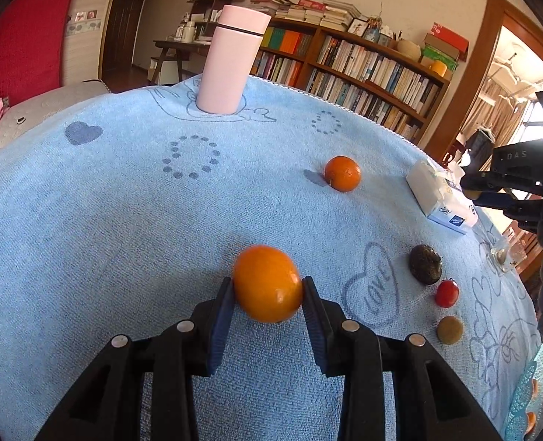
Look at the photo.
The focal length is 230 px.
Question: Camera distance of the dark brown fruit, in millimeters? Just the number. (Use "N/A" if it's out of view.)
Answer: 171

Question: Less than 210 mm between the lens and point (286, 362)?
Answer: yes

